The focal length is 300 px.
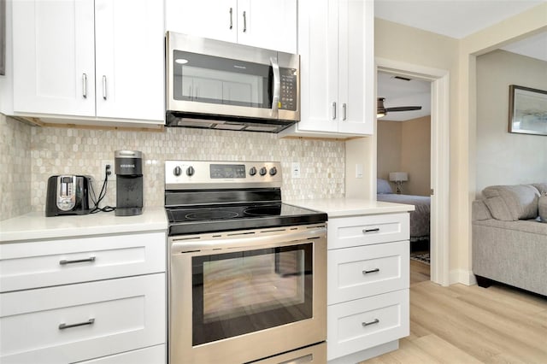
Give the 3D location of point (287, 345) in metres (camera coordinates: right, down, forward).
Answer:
(0.07, 0.83, 1.50)

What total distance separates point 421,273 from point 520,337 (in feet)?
4.27

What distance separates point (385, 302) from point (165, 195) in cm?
149

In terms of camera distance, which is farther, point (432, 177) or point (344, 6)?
point (432, 177)

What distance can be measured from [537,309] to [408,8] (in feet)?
8.83

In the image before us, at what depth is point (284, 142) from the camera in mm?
2217

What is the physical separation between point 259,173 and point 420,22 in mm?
2102

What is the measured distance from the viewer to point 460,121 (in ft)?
9.93

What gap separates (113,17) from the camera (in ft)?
4.74

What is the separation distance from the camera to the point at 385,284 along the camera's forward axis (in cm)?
180

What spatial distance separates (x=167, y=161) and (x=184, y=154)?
13cm

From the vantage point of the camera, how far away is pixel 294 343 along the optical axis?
1.52m

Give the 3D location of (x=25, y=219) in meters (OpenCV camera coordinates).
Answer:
(-1.15, 0.17, 1.37)

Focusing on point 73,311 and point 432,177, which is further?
point 432,177

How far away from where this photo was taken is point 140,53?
4.90ft

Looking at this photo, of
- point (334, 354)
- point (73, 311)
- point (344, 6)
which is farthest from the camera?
point (344, 6)

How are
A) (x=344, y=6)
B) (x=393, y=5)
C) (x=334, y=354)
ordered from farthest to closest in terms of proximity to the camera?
(x=393, y=5), (x=344, y=6), (x=334, y=354)

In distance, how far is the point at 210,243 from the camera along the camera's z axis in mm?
1311

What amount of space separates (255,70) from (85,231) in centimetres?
118

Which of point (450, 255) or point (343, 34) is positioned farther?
point (450, 255)

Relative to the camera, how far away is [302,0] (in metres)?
1.85

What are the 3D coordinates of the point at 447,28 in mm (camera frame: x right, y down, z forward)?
(1661, -1465, 2826)

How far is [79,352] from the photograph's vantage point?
3.89 ft
